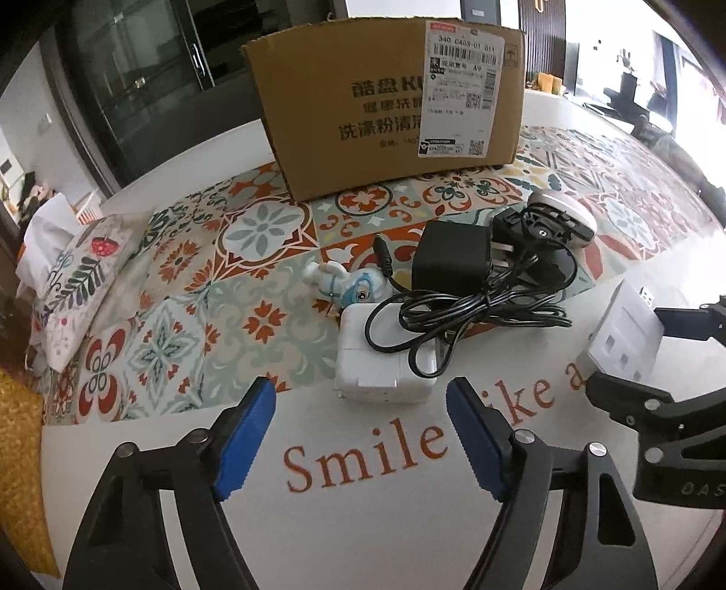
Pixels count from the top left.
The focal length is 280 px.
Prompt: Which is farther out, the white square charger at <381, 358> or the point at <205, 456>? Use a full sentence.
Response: Between the white square charger at <381, 358> and the point at <205, 456>, the greater distance from the camera belongs to the white square charger at <381, 358>.

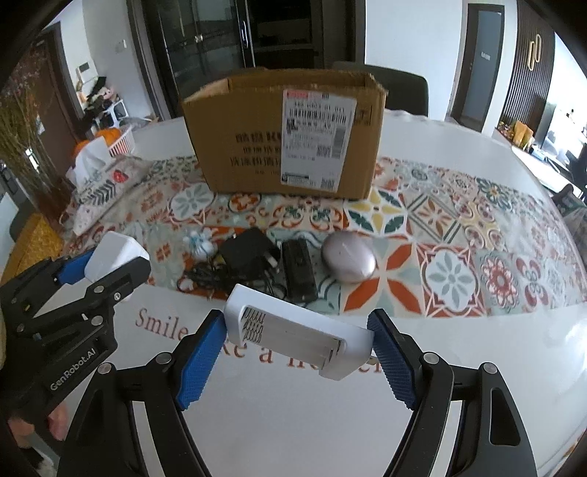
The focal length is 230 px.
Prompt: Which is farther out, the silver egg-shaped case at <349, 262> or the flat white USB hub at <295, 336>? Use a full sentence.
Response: Between the silver egg-shaped case at <349, 262> and the flat white USB hub at <295, 336>, the greater distance from the camera belongs to the silver egg-shaped case.

